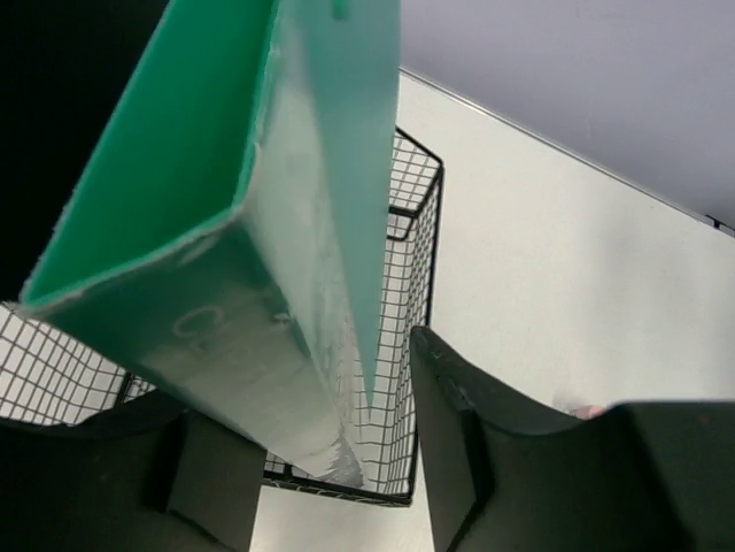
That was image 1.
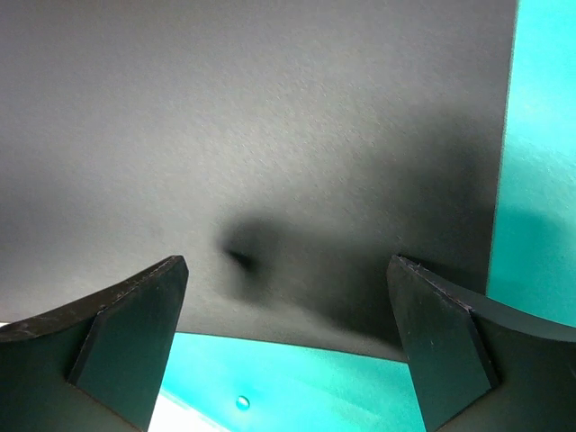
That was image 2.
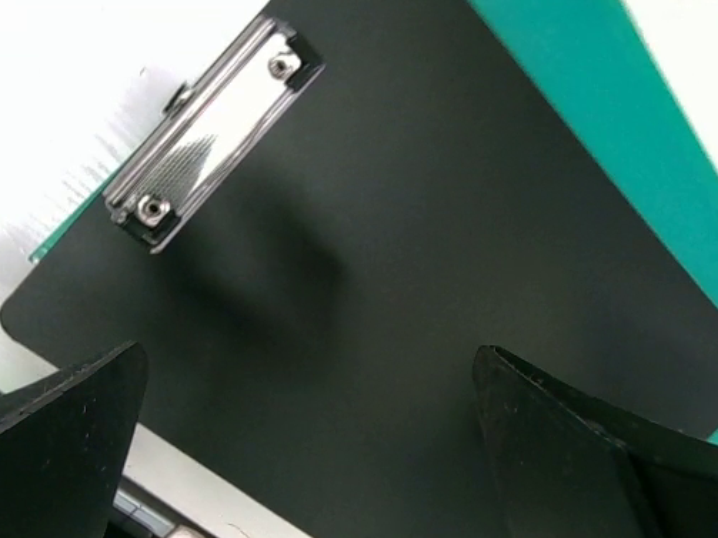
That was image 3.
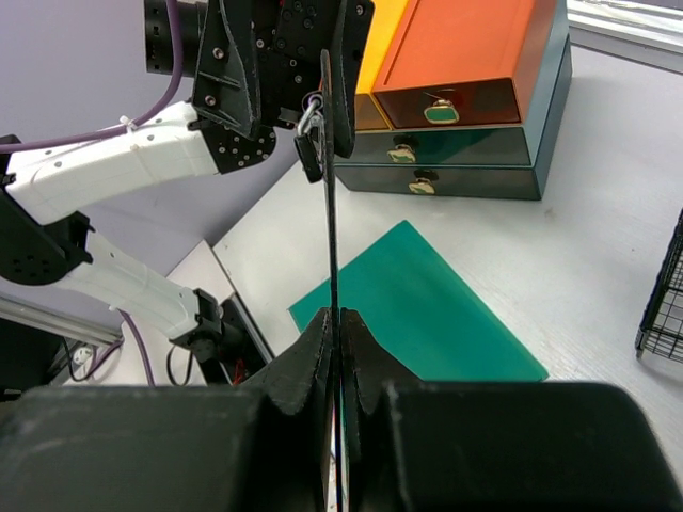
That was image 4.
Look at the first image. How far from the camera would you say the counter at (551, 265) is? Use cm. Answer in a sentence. It's about 48 centimetres away.
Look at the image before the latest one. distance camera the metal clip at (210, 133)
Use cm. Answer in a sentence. I'd estimate 21 centimetres.
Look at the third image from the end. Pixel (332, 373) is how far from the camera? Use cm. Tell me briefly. About 17 centimetres from the camera.
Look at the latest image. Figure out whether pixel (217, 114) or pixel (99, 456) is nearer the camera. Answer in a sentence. I'd say pixel (99, 456).
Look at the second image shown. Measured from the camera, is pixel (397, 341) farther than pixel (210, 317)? no
